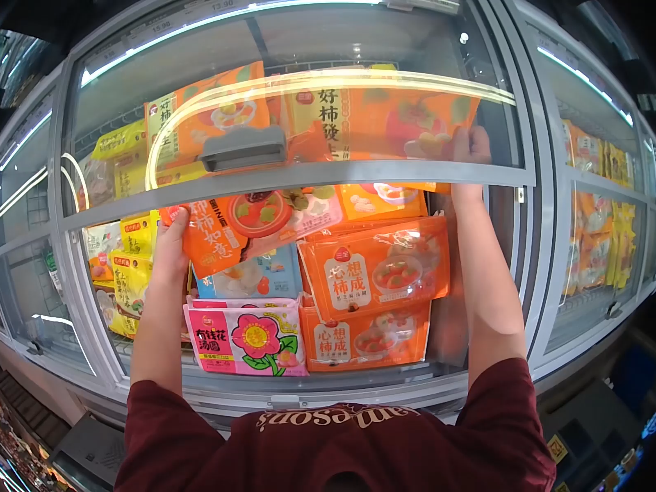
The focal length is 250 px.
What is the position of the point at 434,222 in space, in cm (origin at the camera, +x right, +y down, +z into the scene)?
(19.0, -4.3, 42.2)

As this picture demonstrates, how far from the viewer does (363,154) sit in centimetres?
35.6

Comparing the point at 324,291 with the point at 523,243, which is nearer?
the point at 523,243

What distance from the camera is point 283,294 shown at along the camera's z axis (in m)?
0.508

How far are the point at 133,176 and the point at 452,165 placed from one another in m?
0.682

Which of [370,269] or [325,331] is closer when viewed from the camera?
[370,269]

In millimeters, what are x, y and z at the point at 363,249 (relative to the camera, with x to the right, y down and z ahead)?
(61, 6, 433)

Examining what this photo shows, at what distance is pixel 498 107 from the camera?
0.236 meters

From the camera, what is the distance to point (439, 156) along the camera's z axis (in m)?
0.318

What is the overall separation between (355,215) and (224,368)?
44.1 cm

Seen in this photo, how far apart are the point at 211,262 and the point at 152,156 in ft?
0.879

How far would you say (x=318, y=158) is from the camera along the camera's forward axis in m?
0.332

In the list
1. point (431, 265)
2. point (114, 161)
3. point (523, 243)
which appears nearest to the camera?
point (523, 243)

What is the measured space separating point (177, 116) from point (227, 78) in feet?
0.405

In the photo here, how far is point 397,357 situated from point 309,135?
18.14 inches

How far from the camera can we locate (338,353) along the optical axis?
1.621 ft

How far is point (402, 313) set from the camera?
474 mm

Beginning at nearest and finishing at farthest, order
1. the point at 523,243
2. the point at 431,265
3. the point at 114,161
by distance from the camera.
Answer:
the point at 523,243, the point at 431,265, the point at 114,161

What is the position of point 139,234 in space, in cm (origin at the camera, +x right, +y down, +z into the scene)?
(-48.6, -3.5, 52.3)

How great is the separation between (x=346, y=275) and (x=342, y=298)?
0.139ft

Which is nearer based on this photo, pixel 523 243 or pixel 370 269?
pixel 523 243

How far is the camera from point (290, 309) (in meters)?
0.483

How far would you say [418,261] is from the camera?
43.2 cm
